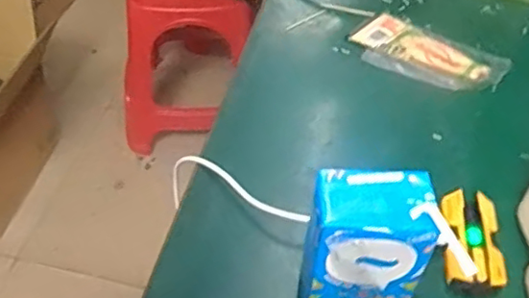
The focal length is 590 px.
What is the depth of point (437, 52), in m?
0.579
